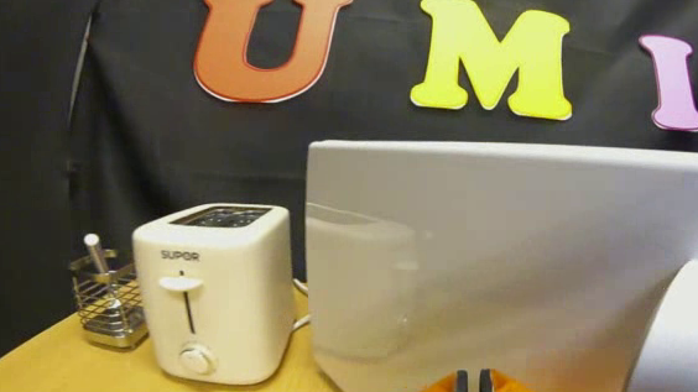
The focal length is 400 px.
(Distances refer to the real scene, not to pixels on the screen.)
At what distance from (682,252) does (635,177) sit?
0.03 metres

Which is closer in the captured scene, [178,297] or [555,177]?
[555,177]

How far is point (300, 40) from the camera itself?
0.77 m

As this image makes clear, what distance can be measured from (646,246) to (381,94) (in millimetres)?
718

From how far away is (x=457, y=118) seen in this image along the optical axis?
76.7 centimetres

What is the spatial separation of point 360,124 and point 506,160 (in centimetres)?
64.0

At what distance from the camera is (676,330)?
7.3 cm

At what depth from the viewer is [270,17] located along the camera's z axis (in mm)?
763

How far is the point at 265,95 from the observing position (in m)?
0.77

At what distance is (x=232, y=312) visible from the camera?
32.3cm

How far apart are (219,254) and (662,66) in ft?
3.32

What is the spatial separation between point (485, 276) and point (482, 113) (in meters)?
0.68

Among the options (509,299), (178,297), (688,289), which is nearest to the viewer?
(688,289)

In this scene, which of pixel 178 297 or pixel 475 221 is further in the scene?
pixel 178 297

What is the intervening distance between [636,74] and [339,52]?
688mm

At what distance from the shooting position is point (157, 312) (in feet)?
1.04

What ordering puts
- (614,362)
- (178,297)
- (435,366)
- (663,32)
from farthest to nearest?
(663,32)
(178,297)
(435,366)
(614,362)

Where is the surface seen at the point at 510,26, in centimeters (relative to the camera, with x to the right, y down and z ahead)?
(32.7, -43.5, 75.2)

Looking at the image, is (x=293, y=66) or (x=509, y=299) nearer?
(x=509, y=299)

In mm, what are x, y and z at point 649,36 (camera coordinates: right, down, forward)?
(693, -472, 693)

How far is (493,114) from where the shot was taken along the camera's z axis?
0.76m

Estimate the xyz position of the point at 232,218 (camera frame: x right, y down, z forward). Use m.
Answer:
(-0.130, 0.026, 0.421)

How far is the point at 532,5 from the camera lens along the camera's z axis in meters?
0.74
